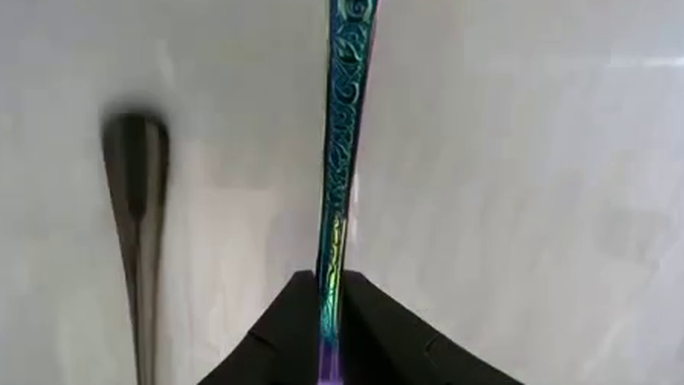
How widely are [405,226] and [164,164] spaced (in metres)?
0.08

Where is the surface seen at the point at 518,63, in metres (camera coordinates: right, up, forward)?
(0.051, 0.037, 0.151)

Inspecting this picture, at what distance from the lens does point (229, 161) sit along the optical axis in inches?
5.70

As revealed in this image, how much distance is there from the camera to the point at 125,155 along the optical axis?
0.14 meters

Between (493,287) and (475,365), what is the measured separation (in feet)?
0.36

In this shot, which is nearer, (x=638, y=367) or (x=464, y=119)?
(x=464, y=119)

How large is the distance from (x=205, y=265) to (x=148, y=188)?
0.097ft

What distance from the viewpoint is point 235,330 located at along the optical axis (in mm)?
161

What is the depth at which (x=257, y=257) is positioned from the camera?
0.509 feet

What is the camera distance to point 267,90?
141mm

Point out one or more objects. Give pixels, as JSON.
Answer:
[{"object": "iridescent blue-teal fork", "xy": [342, 110]}]

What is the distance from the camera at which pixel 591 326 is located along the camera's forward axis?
18.4 cm

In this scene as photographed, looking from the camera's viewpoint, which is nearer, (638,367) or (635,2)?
(635,2)

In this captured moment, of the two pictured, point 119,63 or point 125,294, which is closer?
point 119,63

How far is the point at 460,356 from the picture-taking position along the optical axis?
0.07 meters

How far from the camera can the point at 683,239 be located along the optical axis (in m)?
0.18

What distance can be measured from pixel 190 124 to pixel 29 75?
0.148ft

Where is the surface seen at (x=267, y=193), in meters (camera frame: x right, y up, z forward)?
(-0.023, 0.000, 0.150)
